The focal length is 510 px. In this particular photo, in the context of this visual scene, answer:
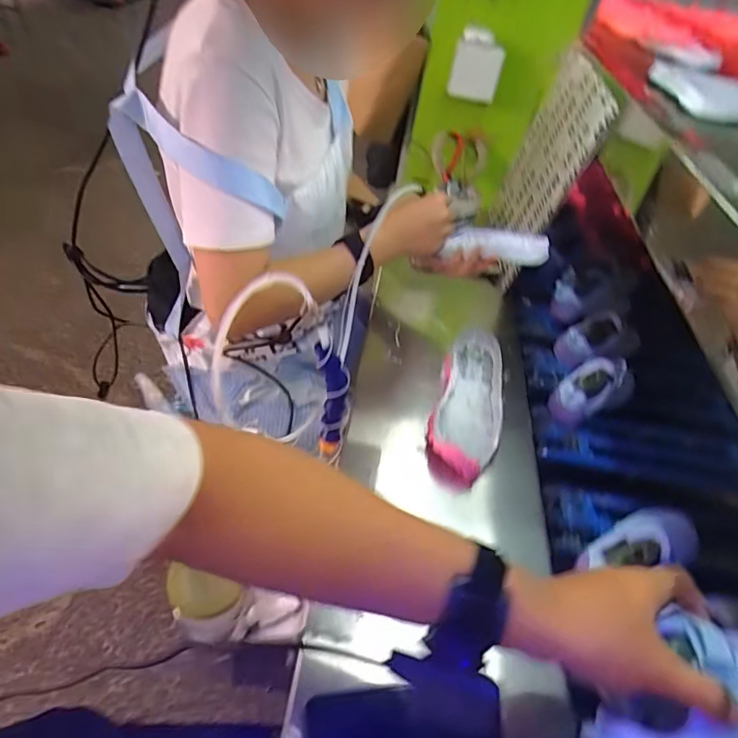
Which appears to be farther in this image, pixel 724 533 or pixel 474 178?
pixel 474 178

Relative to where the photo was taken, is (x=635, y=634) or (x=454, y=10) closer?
(x=635, y=634)

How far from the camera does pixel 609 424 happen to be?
2.518 feet

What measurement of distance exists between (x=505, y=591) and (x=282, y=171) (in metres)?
0.495

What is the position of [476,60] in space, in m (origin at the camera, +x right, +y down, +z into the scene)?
(0.206, -0.589, 0.967)

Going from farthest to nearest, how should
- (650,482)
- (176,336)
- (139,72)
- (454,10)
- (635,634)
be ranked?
(454,10)
(176,336)
(650,482)
(139,72)
(635,634)

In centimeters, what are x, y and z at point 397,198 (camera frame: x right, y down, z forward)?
(3.6, -21.5, 64.1)

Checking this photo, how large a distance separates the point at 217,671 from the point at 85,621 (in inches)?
12.79

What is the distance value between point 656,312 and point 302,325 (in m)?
0.662

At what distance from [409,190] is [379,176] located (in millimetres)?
706

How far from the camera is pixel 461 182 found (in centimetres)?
113.0

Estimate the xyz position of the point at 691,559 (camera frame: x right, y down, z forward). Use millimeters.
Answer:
(379, 224, 595)

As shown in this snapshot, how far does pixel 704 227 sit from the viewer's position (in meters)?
1.143

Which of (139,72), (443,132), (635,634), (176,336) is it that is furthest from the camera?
(443,132)

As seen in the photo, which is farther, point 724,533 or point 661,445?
point 661,445

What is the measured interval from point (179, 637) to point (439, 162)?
3.950 ft

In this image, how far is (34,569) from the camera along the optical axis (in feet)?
0.705

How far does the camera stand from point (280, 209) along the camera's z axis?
0.567m

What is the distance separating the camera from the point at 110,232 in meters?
0.831

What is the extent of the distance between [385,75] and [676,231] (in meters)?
0.756

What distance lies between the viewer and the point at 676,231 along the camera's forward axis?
1182 millimetres

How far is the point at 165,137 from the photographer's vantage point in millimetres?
565

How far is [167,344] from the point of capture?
2.767 feet
